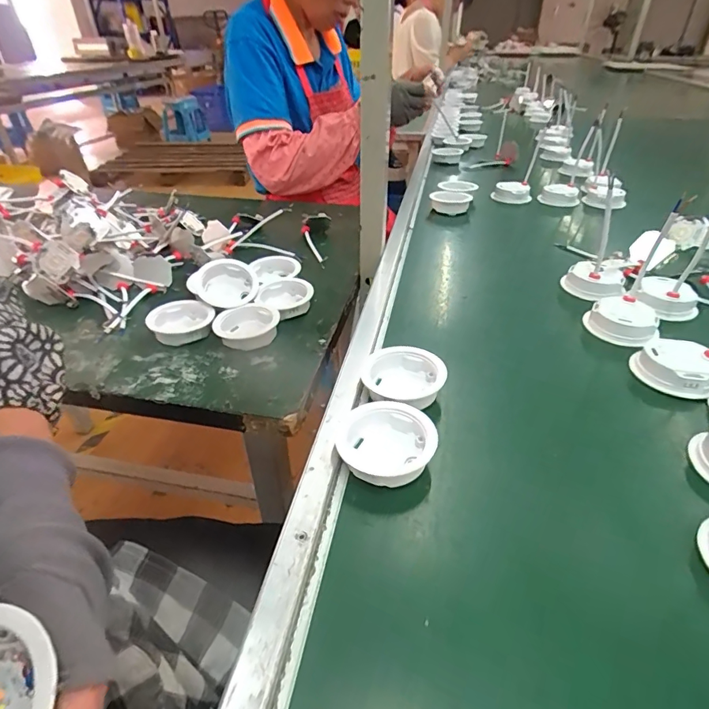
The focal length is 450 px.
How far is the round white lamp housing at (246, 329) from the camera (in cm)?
51.4
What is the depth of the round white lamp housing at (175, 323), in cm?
51.8
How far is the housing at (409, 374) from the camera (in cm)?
39.3
